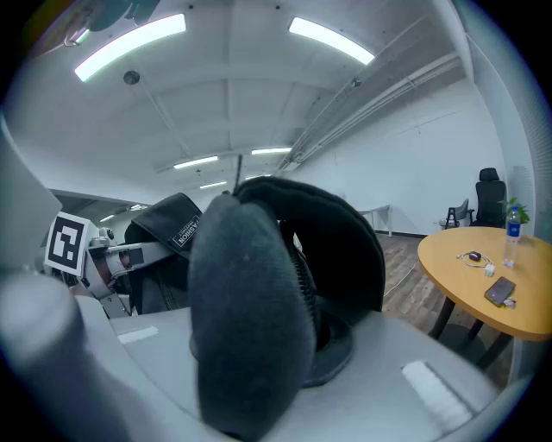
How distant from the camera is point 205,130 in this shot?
296.9 cm

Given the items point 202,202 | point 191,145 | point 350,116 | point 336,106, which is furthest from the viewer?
point 202,202

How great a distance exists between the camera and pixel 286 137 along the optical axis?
14.074ft

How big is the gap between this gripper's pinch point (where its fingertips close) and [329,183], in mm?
4769

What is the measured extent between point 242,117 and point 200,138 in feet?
4.670

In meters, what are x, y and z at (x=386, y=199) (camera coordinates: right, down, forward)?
(2.589, -0.511, 2.468)

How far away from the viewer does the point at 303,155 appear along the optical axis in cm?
451.3

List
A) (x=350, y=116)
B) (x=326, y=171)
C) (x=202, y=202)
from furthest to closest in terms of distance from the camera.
(x=202, y=202), (x=326, y=171), (x=350, y=116)

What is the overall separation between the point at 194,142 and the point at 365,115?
4.600 meters

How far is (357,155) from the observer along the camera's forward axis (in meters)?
2.937

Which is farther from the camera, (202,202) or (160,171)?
(202,202)

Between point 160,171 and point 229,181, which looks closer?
point 160,171

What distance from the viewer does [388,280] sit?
1.225 m

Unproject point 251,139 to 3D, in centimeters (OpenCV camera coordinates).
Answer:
(-81.6, -281.6, 398.8)

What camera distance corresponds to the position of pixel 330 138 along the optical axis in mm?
3125

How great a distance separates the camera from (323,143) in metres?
3.442

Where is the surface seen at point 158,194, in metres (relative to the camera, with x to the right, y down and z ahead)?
(-5.246, -1.219, 4.630)

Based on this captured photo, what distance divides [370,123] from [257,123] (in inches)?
118.23

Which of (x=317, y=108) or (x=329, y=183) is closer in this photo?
(x=317, y=108)

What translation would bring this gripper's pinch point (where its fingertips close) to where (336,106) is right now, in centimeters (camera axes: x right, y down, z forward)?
(164.2, -311.9, 250.1)

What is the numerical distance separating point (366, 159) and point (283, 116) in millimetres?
2582

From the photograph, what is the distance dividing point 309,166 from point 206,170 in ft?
14.494

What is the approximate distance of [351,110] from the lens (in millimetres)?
2424

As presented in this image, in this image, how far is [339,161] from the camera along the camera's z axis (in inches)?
141.30

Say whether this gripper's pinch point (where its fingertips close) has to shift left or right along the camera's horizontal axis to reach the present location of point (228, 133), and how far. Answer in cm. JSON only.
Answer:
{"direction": "left", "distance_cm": 139.6}

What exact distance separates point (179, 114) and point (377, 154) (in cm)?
473.9
